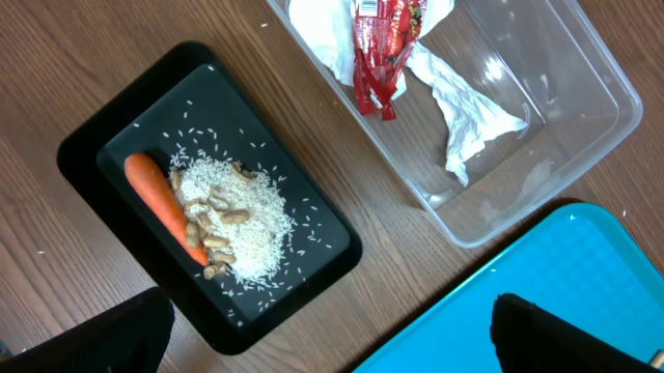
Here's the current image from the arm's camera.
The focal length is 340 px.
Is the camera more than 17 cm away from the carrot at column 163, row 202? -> yes
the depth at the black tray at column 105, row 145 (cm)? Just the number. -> 35.4
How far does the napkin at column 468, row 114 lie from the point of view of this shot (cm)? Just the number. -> 33.3
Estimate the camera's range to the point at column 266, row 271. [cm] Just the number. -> 36.5
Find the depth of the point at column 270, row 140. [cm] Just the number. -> 35.4
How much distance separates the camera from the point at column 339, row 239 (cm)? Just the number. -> 36.5
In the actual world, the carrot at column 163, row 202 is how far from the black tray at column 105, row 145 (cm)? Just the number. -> 9.2
